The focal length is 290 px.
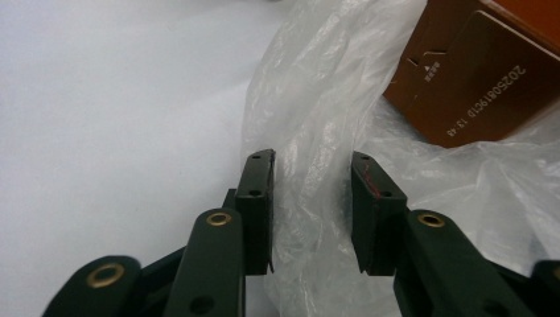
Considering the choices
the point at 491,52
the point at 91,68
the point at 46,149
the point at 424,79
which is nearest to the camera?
the point at 491,52

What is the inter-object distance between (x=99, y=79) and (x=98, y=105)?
16 mm

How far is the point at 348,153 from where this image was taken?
9.8cm

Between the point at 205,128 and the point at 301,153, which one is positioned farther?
the point at 205,128

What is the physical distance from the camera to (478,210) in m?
0.099

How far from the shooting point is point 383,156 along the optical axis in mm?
106

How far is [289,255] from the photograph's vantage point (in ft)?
0.284

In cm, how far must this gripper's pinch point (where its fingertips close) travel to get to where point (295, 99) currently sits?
3.1

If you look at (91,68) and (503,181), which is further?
(91,68)

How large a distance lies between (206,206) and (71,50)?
11.4 centimetres

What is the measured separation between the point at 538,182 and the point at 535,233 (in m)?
0.018

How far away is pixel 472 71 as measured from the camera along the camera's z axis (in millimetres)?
81

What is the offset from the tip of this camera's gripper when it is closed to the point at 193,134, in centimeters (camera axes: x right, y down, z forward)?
(-4.7, -1.8, 1.1)

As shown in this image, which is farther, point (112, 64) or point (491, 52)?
point (112, 64)

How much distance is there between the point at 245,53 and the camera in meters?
0.147

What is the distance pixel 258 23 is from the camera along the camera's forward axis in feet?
0.517

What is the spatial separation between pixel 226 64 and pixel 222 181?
6.4cm

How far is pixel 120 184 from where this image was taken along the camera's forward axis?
11.3cm

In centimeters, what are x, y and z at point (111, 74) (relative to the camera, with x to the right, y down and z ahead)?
(-8.2, -4.1, 13.9)

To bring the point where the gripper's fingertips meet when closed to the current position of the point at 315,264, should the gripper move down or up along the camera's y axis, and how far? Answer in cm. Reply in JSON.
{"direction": "down", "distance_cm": 2.4}

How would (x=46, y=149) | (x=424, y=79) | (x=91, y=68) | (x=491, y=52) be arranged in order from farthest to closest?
(x=91, y=68) > (x=46, y=149) > (x=424, y=79) > (x=491, y=52)

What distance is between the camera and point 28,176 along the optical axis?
0.374ft

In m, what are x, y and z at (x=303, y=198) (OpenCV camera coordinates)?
(0.007, 0.013, 0.092)

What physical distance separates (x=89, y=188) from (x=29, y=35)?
10.3 centimetres

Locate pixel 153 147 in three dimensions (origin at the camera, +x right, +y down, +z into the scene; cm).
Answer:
(-5.3, -0.5, 12.1)

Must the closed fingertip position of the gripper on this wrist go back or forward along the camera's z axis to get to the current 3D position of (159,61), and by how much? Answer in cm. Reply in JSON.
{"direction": "forward", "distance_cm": 3.0}

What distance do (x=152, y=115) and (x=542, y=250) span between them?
15.5 centimetres
